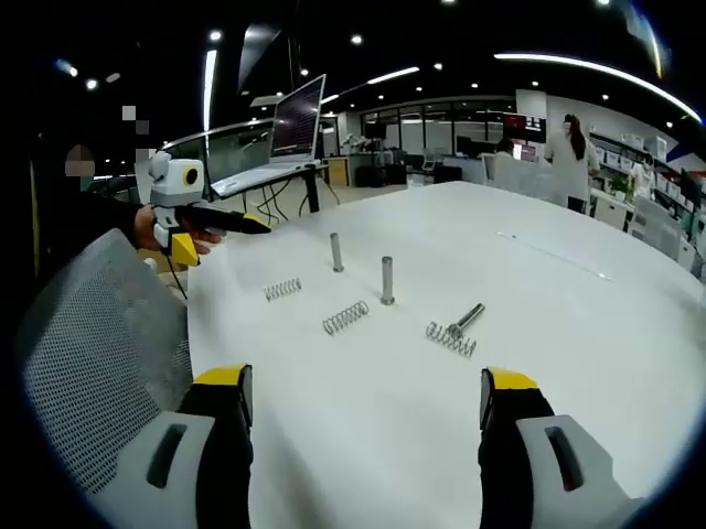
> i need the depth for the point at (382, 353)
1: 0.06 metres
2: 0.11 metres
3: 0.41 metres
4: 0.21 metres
4: 0.21 metres
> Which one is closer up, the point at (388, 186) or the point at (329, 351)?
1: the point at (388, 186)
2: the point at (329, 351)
2: the point at (329, 351)
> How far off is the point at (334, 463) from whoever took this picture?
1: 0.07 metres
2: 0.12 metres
2: 0.12 metres
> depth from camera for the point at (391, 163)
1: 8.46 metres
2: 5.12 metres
2: 5.12 metres
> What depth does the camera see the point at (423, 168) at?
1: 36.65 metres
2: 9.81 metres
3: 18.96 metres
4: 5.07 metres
4: 5.07 metres
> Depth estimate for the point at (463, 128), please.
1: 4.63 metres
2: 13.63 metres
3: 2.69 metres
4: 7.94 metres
1: 4.63 metres
